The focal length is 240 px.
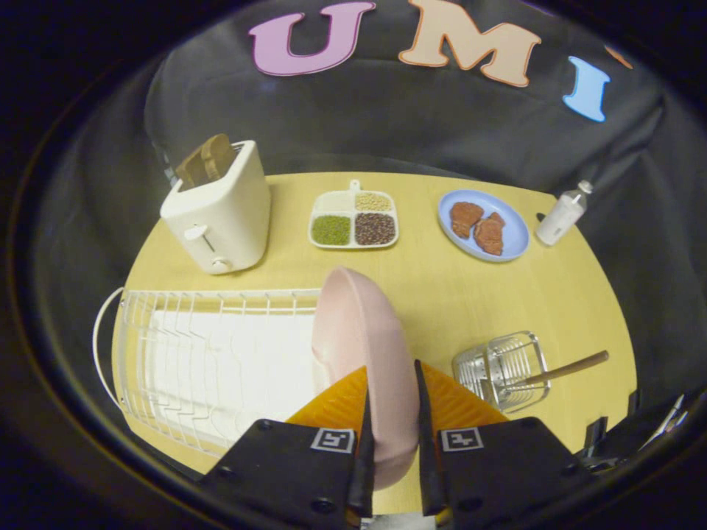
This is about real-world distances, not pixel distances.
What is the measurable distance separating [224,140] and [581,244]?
0.843 metres

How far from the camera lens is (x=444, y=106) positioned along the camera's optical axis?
449 mm

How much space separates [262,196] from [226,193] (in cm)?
15.3

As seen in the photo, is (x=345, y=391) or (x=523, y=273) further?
(x=523, y=273)

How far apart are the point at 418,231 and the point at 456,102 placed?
419 millimetres

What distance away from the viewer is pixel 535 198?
20.48 inches

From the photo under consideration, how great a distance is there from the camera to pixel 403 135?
21.67 inches

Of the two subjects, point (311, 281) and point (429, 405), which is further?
point (311, 281)

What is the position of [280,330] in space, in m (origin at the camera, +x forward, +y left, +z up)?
(0.311, 0.104, -0.101)

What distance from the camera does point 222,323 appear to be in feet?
1.034

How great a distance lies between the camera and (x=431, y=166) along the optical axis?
2.050 ft

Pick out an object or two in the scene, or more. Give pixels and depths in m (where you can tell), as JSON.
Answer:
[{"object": "cream toaster", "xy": [220, 210], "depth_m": 0.280}, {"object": "wooden table", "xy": [453, 294], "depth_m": 0.344}, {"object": "small wire basket", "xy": [501, 368]}, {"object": "pink plate", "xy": [357, 332]}, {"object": "white wire dish rack", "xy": [203, 353]}, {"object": "wooden handle", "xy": [571, 366]}]

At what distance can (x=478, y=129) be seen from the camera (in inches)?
19.00

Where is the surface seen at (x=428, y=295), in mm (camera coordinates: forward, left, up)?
(346, -111, -53)

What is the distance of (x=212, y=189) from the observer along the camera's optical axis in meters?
0.280

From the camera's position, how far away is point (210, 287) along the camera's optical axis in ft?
1.210

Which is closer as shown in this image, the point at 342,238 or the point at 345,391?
the point at 345,391

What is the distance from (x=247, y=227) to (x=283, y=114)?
422mm
